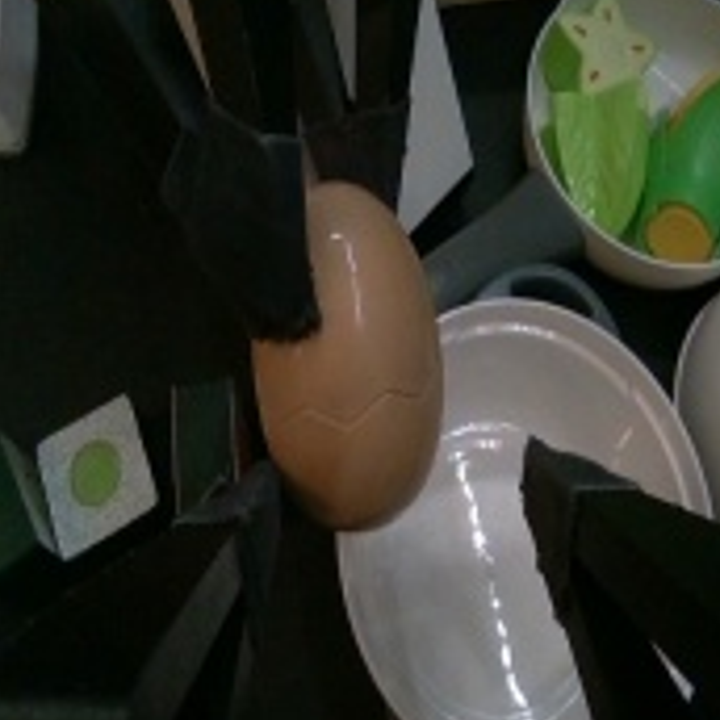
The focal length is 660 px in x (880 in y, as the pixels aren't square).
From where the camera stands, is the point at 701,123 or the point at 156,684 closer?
the point at 156,684

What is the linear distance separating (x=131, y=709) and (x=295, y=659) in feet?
0.564

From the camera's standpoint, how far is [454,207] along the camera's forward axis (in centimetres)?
29.5

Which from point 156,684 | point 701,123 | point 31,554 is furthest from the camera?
point 701,123

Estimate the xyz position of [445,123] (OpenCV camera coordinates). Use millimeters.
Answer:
(34, -70, 265)

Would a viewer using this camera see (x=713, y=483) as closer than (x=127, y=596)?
No

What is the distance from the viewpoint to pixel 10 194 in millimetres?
300

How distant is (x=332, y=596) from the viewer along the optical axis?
24.2 cm

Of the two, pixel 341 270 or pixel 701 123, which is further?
pixel 701 123

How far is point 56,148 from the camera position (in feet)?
1.013

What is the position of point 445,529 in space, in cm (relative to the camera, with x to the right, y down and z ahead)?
(3.1, 4.7, 23.9)

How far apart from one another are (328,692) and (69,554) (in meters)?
0.098

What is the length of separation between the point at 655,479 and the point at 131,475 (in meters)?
0.185

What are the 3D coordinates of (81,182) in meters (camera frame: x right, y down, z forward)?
(-0.126, -0.060, 0.302)

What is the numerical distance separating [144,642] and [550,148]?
23.8 centimetres

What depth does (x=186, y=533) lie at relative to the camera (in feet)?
0.356

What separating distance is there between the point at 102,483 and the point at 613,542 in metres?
0.188

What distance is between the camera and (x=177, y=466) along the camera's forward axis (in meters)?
0.219

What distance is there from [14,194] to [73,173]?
0.026m

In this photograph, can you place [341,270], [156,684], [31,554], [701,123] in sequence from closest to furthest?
[156,684] → [341,270] → [31,554] → [701,123]

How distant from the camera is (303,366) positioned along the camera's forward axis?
131 millimetres

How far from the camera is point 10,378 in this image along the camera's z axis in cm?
26.8

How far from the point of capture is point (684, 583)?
8.4 centimetres
